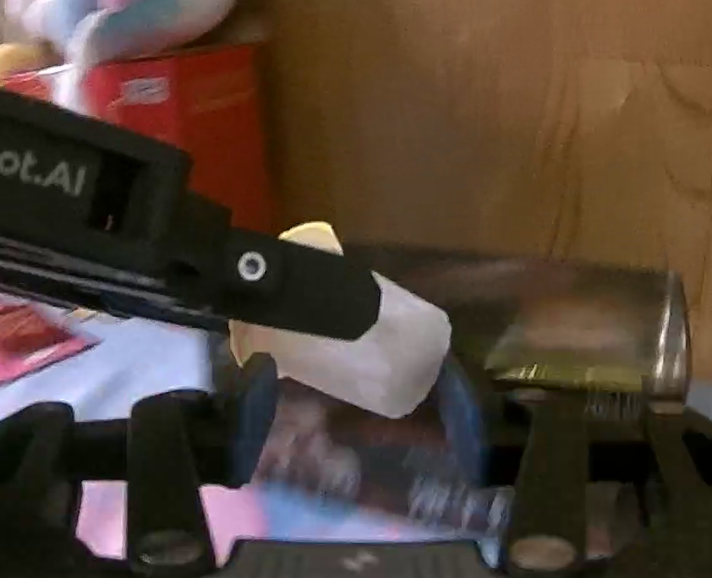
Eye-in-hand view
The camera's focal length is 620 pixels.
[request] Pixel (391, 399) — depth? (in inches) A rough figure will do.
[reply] roughly 5 inches
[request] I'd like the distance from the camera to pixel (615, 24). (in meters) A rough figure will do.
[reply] roughly 0.32 meters
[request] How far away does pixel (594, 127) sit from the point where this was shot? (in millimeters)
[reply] roughly 360 millimeters
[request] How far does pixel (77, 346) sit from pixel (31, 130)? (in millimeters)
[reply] roughly 381 millimeters
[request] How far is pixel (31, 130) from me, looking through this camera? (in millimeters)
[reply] roughly 74 millimeters
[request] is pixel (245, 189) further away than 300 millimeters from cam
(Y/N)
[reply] Y
